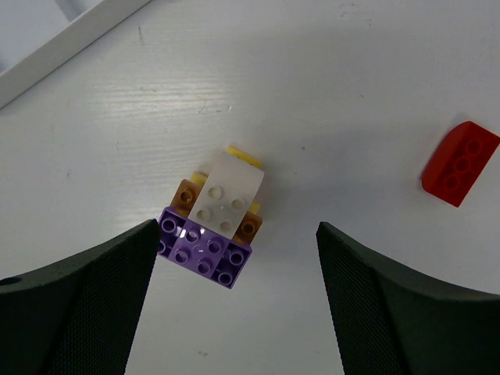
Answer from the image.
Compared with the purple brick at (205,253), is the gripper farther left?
No
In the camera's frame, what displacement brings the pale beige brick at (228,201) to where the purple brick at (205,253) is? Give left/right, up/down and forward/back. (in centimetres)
1.6 cm left; 3.4 cm down; 0.5 cm forward
